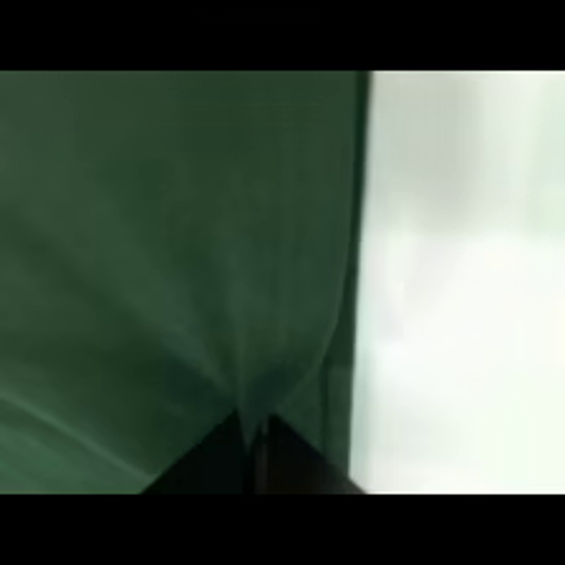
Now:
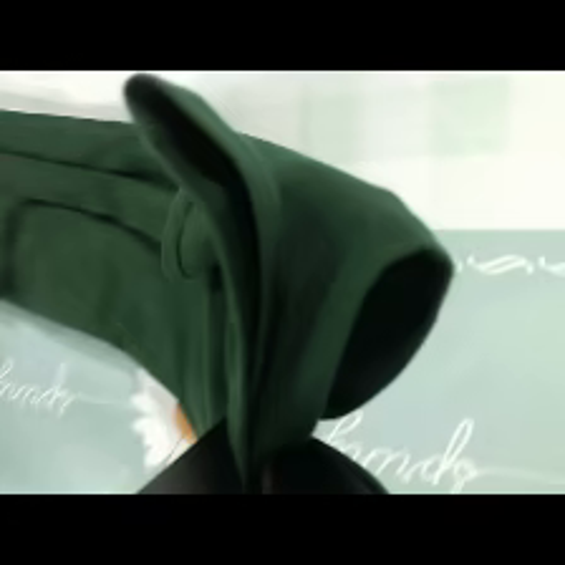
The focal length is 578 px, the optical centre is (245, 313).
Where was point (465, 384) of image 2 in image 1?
out of view
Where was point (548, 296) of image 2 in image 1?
out of view
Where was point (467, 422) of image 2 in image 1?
out of view
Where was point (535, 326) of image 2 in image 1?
out of view
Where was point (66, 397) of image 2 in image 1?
out of view
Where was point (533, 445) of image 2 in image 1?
out of view
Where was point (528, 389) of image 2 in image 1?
out of view
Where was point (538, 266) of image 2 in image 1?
out of view
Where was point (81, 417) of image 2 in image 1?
out of view
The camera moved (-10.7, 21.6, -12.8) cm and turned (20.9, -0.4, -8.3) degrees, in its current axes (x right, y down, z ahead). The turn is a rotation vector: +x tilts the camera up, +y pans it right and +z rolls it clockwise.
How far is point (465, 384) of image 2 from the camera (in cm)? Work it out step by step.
In image 1: out of view, so can't triangulate
Depth by eye ≈ 33.5 cm
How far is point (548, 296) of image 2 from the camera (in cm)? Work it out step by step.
In image 1: out of view, so can't triangulate
Depth by eye ≈ 30.9 cm
